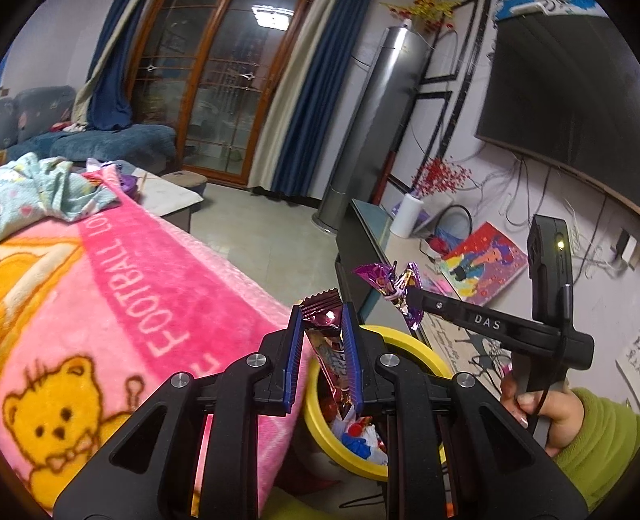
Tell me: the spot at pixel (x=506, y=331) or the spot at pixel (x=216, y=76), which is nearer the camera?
The spot at pixel (x=506, y=331)
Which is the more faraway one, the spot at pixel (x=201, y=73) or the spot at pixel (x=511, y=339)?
The spot at pixel (x=201, y=73)
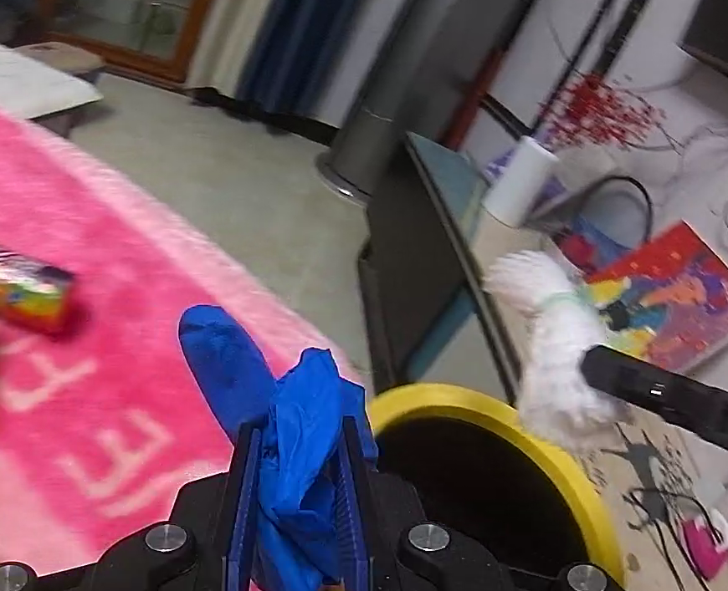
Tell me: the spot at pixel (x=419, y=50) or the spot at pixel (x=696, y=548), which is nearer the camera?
The spot at pixel (x=696, y=548)
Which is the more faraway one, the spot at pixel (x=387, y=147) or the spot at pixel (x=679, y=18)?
The spot at pixel (x=387, y=147)
